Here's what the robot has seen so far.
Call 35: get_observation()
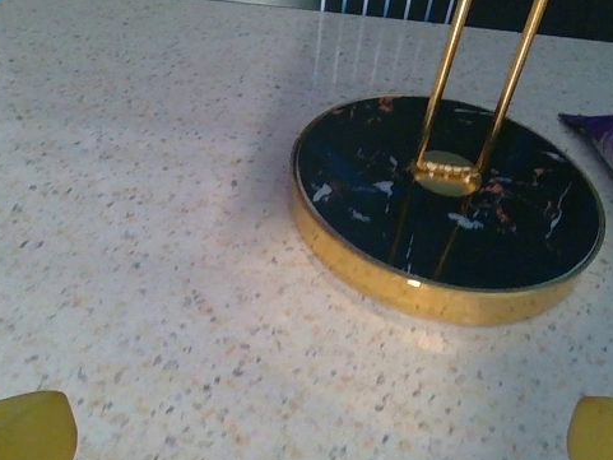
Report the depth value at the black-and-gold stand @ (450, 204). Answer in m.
0.232 metres
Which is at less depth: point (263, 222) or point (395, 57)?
point (263, 222)
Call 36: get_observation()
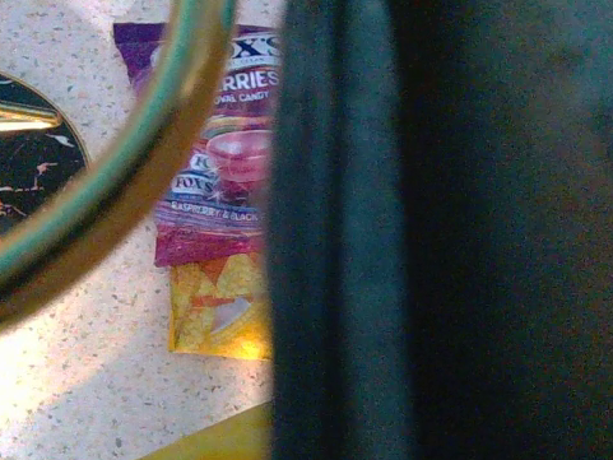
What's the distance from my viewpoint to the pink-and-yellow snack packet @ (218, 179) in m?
0.297 metres
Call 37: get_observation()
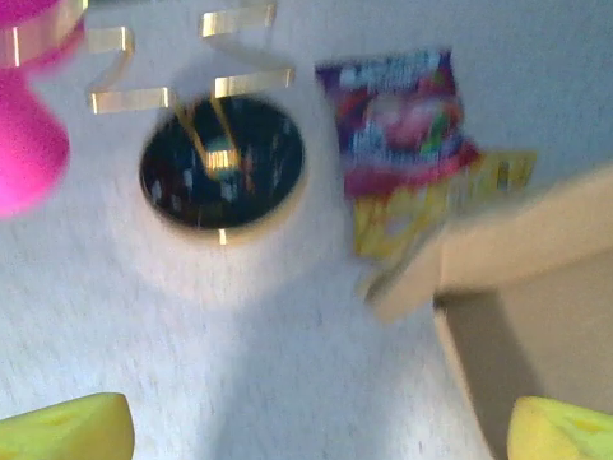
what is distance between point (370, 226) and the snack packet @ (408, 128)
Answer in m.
0.094 metres
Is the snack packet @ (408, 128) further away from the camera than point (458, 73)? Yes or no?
no
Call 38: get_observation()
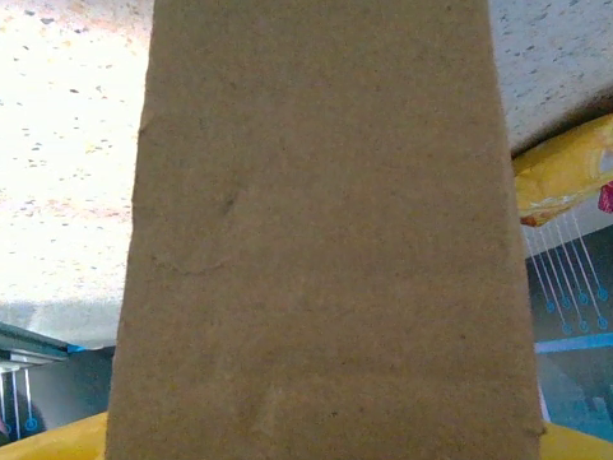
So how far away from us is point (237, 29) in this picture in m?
0.065 metres
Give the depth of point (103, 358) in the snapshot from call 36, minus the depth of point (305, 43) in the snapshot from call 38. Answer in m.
0.233 metres
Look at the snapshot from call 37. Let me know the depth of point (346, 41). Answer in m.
0.531 metres
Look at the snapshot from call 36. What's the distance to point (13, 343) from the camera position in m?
0.285 metres
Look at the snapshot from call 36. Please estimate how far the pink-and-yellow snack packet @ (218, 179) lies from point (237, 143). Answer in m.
0.025 metres
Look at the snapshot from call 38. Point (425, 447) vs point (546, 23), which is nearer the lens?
point (425, 447)
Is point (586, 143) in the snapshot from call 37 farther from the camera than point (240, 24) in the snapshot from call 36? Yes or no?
yes
